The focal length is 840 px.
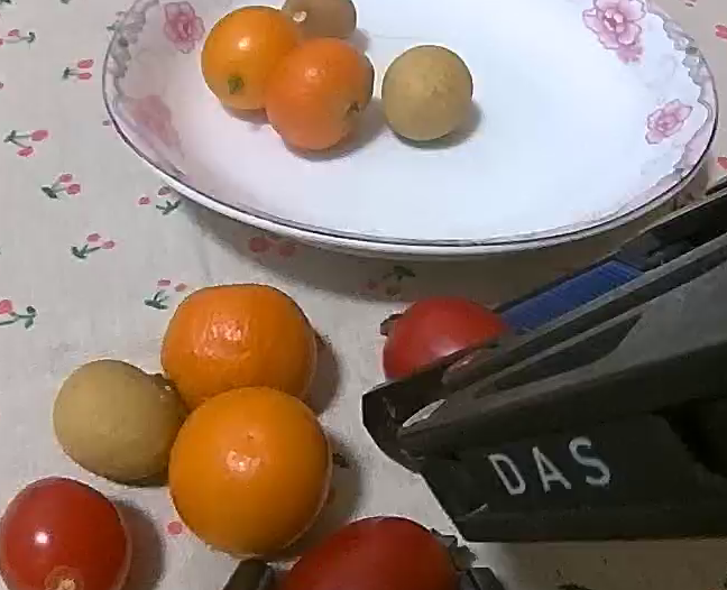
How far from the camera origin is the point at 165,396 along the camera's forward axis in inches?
6.86

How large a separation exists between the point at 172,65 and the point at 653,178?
15.3cm

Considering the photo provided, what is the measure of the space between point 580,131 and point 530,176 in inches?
1.17

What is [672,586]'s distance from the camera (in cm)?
17.2

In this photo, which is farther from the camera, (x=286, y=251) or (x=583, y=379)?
(x=286, y=251)

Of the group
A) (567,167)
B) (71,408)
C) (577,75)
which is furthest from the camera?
(577,75)

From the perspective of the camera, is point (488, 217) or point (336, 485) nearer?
point (336, 485)

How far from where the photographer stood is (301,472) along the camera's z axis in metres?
0.16

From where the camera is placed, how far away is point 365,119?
0.26 metres

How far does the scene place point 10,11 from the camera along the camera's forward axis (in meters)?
0.32

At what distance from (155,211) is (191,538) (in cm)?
10.7

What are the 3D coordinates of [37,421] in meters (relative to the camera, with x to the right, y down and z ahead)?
(-0.079, 0.029, 0.190)

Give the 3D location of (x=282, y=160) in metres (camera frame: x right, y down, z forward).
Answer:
(-0.024, -0.040, 0.248)

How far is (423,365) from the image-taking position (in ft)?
0.57

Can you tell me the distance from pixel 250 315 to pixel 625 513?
0.11 metres

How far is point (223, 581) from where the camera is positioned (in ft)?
0.55

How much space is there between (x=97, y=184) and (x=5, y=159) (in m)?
0.04

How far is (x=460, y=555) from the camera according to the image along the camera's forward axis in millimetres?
174

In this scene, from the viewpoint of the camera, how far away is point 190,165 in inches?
9.02

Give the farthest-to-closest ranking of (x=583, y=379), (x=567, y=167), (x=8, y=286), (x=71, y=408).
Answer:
(x=567, y=167) → (x=8, y=286) → (x=71, y=408) → (x=583, y=379)

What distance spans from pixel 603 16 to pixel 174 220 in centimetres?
16.7

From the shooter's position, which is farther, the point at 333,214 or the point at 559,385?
the point at 333,214

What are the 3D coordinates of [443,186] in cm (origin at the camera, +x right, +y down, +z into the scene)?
(2.3, -3.2, 24.4)
